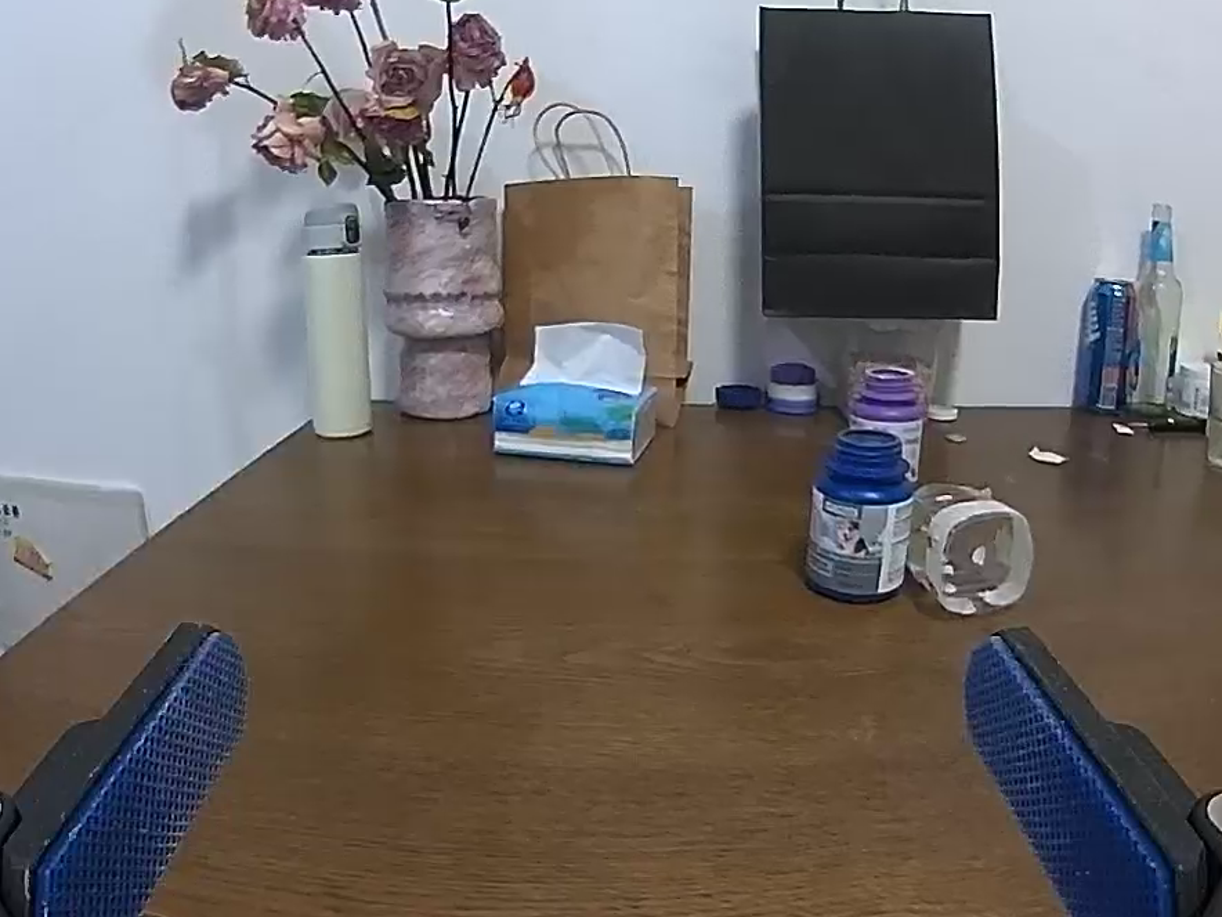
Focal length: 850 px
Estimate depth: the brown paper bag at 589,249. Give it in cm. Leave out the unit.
90.2
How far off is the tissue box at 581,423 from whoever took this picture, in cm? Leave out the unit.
75.7
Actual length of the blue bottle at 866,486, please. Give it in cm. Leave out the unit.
10.4
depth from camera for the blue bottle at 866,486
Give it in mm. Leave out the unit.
485
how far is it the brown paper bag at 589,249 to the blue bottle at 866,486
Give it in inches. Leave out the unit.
19.4
